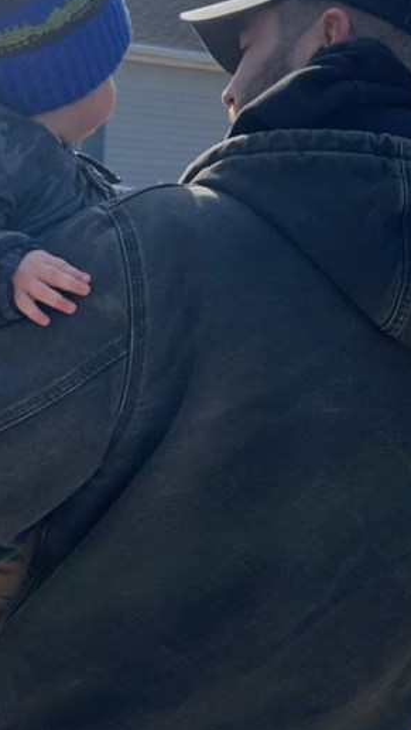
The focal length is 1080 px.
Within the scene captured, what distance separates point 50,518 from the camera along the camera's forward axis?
113cm

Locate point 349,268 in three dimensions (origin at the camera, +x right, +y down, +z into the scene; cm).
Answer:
(14, -10, 107)

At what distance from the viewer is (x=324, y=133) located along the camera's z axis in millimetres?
1118

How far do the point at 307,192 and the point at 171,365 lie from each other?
226 millimetres

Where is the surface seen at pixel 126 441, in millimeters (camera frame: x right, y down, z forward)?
(-77, 74, 1060)

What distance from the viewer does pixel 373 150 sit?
112 centimetres

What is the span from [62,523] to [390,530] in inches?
13.3

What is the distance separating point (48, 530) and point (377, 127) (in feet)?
1.82

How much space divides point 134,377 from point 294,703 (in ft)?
1.26

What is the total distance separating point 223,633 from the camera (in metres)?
1.09

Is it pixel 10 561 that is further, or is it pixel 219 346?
pixel 10 561

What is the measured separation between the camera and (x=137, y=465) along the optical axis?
1071 mm

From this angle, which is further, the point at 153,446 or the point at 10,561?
the point at 10,561

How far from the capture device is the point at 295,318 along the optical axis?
107 centimetres

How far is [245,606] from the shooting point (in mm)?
1085

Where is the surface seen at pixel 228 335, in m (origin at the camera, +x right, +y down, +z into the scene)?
(0.02, -0.03, 1.05)

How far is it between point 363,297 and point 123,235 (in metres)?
0.25

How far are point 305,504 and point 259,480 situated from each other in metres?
0.06

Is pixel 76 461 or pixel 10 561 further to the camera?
pixel 10 561

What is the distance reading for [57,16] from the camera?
1631mm

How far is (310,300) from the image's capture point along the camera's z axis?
108 centimetres
